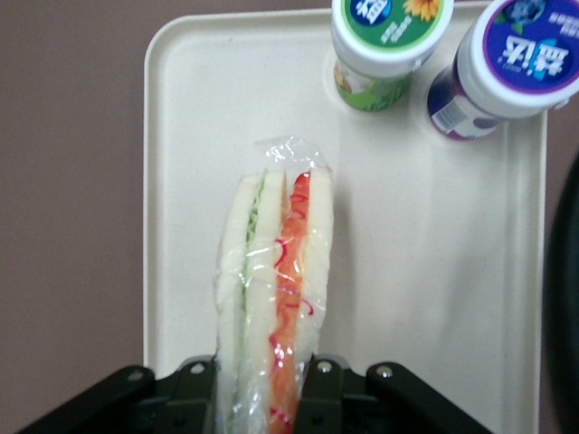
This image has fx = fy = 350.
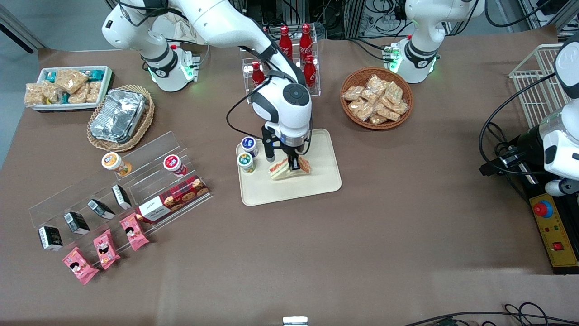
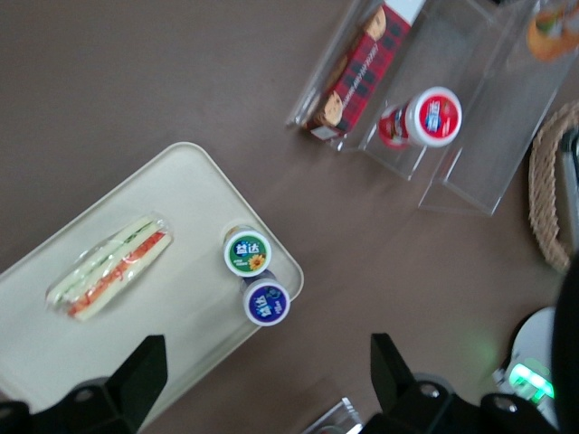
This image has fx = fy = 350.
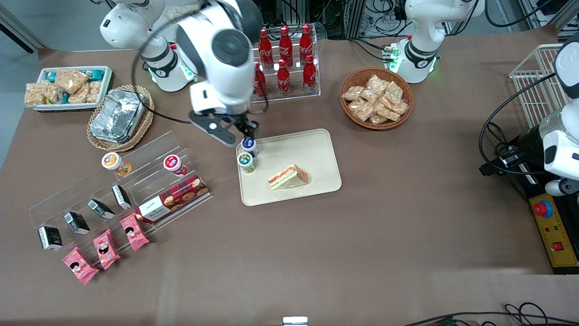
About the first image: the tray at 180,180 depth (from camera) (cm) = 25.5
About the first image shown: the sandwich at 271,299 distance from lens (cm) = 12.9
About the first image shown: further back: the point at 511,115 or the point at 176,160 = point at 176,160
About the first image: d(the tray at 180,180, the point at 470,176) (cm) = 20.1
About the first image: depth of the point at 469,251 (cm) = 23.3
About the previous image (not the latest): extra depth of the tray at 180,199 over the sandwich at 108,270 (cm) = 6.5
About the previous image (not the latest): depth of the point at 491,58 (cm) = 51.7
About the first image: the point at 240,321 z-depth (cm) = 12.5
